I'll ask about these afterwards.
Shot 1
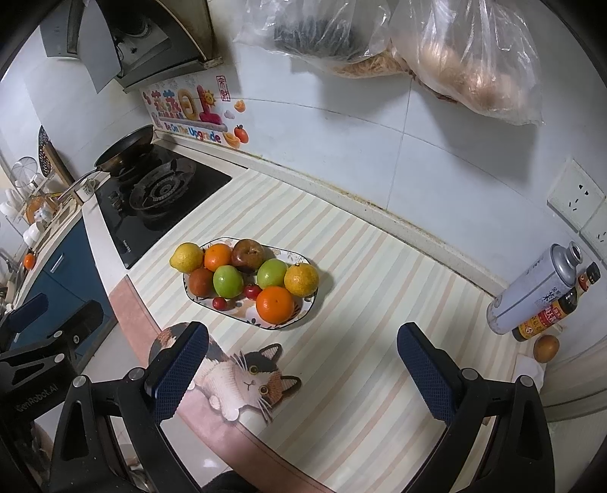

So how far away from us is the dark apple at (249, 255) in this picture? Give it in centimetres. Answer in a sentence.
The dark apple at (249, 255) is at a depth of 41.3 centimeters.
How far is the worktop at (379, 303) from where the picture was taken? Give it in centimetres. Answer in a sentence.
From where the picture was taken, the worktop at (379, 303) is about 40.7 centimeters away.
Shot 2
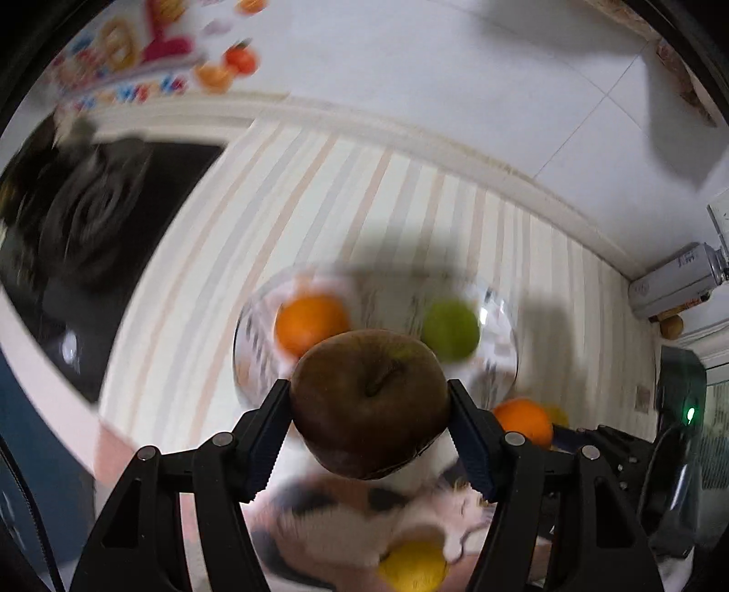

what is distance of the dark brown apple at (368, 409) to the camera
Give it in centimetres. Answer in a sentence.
Measured from the camera, the dark brown apple at (368, 409) is 8.8 centimeters away.
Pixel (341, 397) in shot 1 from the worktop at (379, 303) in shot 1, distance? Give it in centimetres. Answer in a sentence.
Pixel (341, 397) in shot 1 and the worktop at (379, 303) in shot 1 sit about 18.1 centimeters from each other.
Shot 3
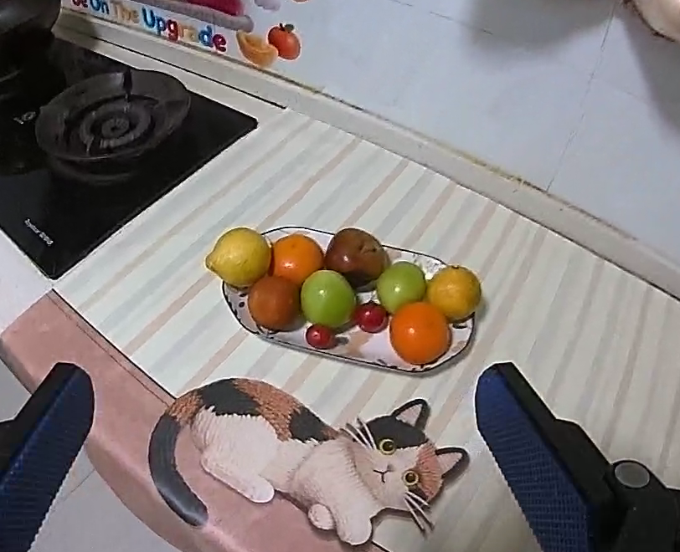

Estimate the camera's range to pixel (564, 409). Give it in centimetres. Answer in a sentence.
From the viewpoint of this photo, pixel (564, 409) is 51.7 centimeters away.
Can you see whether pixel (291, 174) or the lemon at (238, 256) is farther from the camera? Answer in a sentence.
Seen from the camera, of pixel (291, 174) and the lemon at (238, 256) the further one is pixel (291, 174).
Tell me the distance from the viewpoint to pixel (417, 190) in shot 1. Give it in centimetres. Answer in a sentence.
Along the camera's viewing axis, pixel (417, 190) in shot 1 is 38.1 centimeters out.
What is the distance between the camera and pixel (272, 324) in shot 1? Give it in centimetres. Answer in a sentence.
From the lens, pixel (272, 324) in shot 1 is about 37.8 centimeters away.
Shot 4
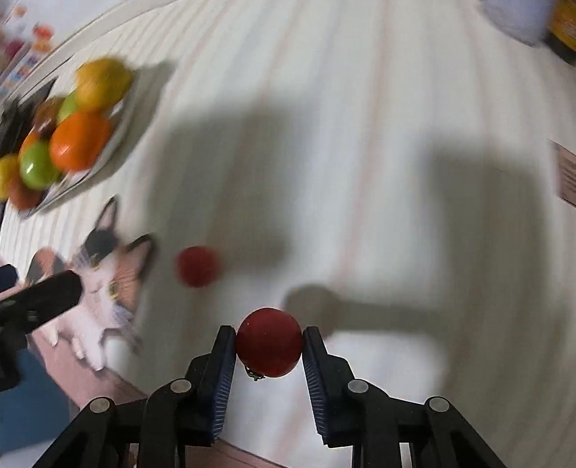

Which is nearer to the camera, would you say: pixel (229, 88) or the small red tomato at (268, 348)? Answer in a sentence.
Depth-wise, of pixel (229, 88) and the small red tomato at (268, 348), the nearer is the small red tomato at (268, 348).
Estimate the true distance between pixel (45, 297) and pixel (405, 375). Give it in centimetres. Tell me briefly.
The straight-line distance between pixel (45, 297) and pixel (405, 375) is 18.3 centimeters.
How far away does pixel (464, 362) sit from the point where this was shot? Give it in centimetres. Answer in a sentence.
Relative to the camera, pixel (464, 362) sits at a depth of 12.0 centimeters.
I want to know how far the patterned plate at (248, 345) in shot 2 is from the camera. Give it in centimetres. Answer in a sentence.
From the lens, the patterned plate at (248, 345) in shot 2 is about 23.6 centimeters away.
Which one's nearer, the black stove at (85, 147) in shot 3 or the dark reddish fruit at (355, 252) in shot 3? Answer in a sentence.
Between the dark reddish fruit at (355, 252) in shot 3 and the black stove at (85, 147) in shot 3, the nearer to the camera turns out to be the dark reddish fruit.
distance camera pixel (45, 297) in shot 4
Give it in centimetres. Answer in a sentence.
Pixel (45, 297) in shot 4 has a depth from the camera of 7.9 centimeters.
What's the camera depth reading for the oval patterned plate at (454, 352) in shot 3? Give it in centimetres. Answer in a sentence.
The oval patterned plate at (454, 352) in shot 3 sits 52.1 centimeters from the camera.
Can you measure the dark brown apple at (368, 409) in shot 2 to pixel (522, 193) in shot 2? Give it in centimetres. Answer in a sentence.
Between the dark brown apple at (368, 409) in shot 2 and pixel (522, 193) in shot 2, the distance is 38.9 centimeters.
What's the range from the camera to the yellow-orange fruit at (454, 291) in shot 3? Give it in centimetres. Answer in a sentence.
Looking through the camera, the yellow-orange fruit at (454, 291) in shot 3 is about 52.1 centimeters away.
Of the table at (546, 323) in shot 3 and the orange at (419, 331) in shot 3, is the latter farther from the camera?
no
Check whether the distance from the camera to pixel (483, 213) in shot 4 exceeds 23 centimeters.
no
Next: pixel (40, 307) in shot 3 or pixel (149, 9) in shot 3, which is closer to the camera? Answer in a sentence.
Of pixel (40, 307) in shot 3 and pixel (149, 9) in shot 3, the shallower in depth is pixel (40, 307) in shot 3.
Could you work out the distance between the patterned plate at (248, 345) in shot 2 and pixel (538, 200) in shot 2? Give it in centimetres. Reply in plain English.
Straight-line distance, the patterned plate at (248, 345) in shot 2 to pixel (538, 200) in shot 2: 41.8 centimeters.
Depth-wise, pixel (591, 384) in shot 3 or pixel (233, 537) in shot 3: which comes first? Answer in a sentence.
Between pixel (591, 384) in shot 3 and pixel (233, 537) in shot 3, the lens is nearest to pixel (233, 537) in shot 3.
